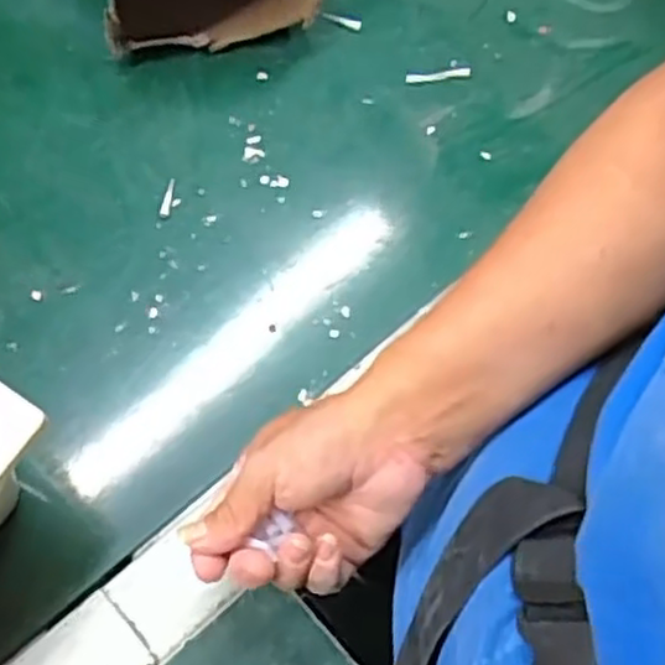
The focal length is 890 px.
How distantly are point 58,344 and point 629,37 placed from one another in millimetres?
446

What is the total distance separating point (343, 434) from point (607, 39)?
41.1 cm

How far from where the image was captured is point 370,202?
1.875 ft

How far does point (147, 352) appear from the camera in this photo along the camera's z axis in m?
0.523

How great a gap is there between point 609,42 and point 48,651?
0.533 meters

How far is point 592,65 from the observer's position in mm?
624

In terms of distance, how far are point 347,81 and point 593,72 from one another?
6.68 inches

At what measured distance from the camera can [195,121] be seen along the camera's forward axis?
0.577 m

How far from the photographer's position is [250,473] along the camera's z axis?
380 mm

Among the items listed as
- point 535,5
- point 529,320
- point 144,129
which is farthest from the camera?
point 535,5

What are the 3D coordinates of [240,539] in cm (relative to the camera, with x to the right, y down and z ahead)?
(-4.0, 8.9, 38.4)

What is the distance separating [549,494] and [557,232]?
0.103 m

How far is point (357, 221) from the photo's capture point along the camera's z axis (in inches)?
22.25

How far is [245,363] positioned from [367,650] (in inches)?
6.97

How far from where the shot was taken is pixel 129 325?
0.522 m

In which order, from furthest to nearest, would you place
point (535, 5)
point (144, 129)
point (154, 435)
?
point (535, 5), point (144, 129), point (154, 435)

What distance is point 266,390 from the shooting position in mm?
520

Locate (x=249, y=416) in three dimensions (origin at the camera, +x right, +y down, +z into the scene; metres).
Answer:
(-0.049, 0.049, 0.514)

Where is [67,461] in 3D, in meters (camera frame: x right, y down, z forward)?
(-0.152, 0.074, 0.499)

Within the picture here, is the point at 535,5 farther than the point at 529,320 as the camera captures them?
Yes

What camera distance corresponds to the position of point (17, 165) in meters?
0.552

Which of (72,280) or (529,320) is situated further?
(72,280)
